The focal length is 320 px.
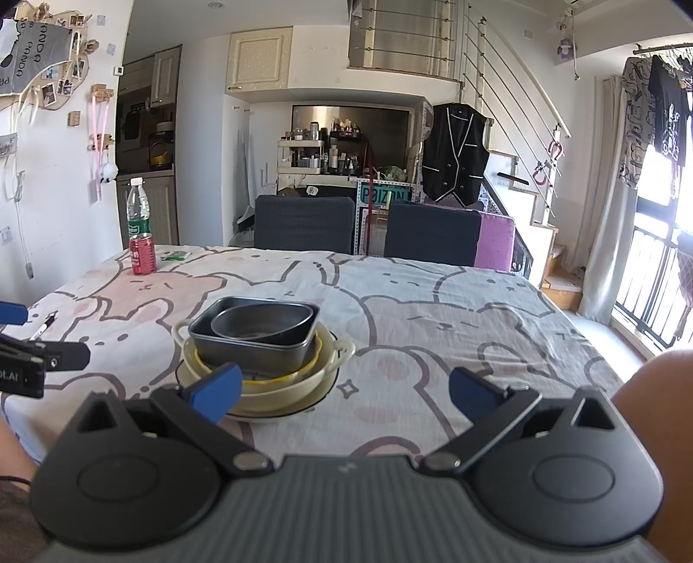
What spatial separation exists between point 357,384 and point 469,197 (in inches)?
80.68

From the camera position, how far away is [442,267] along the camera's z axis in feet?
2.775

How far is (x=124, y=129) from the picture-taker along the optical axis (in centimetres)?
247.6

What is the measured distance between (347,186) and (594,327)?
2380 mm

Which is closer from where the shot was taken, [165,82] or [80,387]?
[80,387]

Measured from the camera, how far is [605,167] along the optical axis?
2131mm

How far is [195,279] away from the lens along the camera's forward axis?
0.672 m

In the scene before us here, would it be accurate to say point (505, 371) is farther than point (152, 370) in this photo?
Yes

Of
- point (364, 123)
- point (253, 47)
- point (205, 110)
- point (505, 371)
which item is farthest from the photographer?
point (364, 123)

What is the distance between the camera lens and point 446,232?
125.3 centimetres

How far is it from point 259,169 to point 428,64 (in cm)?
168.6

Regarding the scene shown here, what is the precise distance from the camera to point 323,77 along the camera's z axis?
1.857 meters

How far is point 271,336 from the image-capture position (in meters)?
0.321

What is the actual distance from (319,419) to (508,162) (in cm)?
234.5

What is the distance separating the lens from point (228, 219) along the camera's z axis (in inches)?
97.08

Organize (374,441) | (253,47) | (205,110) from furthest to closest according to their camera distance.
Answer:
(205,110)
(253,47)
(374,441)

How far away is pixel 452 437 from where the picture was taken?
32.6 cm

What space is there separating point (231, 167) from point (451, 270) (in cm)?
216.2

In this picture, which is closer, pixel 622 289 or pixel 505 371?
pixel 505 371

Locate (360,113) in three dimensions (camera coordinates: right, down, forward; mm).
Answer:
(119, -1491, 2352)

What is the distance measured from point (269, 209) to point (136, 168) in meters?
2.241

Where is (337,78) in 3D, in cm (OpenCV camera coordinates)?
(-5.8, -148.7, 185.5)

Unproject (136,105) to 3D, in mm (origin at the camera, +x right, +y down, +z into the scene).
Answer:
(-2156, -1947, 2353)
